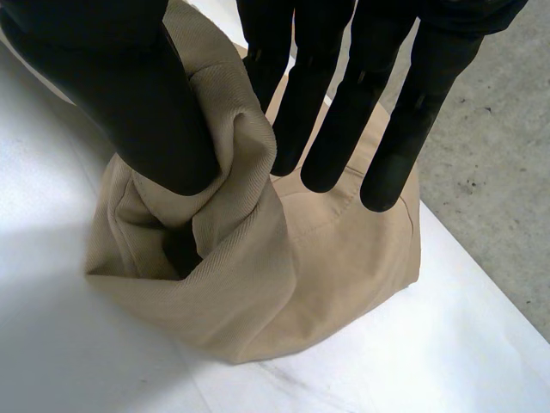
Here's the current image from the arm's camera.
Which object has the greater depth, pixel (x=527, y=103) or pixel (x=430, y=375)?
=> pixel (x=527, y=103)
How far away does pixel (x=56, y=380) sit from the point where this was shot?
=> 108 millimeters
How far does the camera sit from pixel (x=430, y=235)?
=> 483 millimeters
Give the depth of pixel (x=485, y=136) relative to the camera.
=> 522 millimeters
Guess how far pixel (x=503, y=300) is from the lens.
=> 494 millimeters
